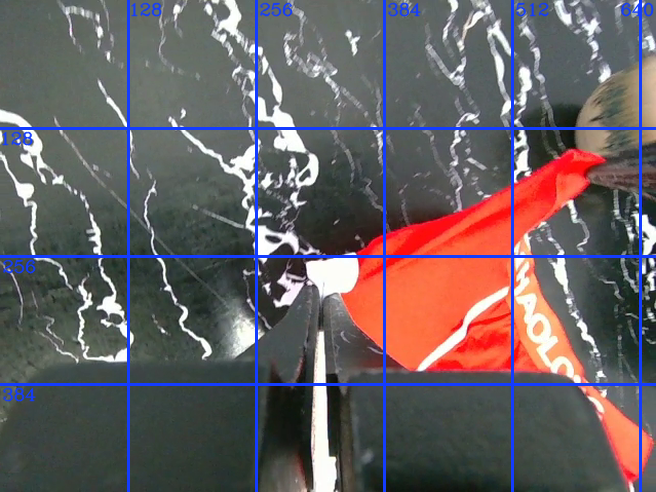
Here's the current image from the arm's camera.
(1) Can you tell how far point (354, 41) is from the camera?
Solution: 0.273 metres
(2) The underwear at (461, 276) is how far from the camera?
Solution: 0.256 metres
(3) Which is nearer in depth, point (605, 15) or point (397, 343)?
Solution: Point (397, 343)
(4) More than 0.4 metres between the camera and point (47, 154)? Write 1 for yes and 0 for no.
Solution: 0
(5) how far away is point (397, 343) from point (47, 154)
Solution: 0.223 metres
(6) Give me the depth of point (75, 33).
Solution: 0.209 metres
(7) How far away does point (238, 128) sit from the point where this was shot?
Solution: 0.237 metres
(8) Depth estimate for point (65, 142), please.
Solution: 0.203 metres
